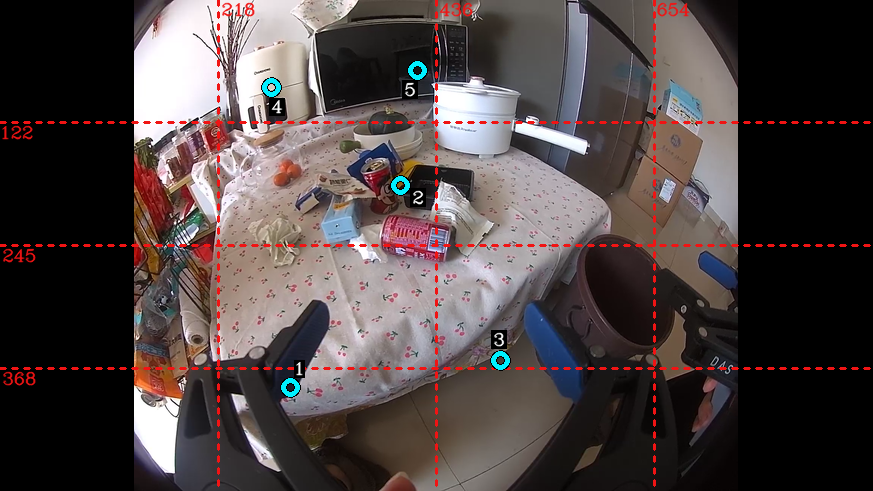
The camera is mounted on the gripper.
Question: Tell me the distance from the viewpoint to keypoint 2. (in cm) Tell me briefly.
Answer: Somewhere near 42.8 cm.

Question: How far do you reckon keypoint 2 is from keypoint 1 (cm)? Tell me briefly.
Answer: It's about 39.7 cm.

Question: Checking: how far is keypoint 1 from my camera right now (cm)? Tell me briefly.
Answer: The depth is 6.2 cm.

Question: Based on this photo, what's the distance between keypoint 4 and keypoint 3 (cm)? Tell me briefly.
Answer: The distance is about 95.2 cm.

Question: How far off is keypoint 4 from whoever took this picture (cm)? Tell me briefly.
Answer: 44.7 cm or so.

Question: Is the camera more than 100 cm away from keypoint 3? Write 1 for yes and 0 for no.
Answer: 0

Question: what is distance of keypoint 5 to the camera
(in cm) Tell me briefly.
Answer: The camera is 54.4 cm from keypoint 5.

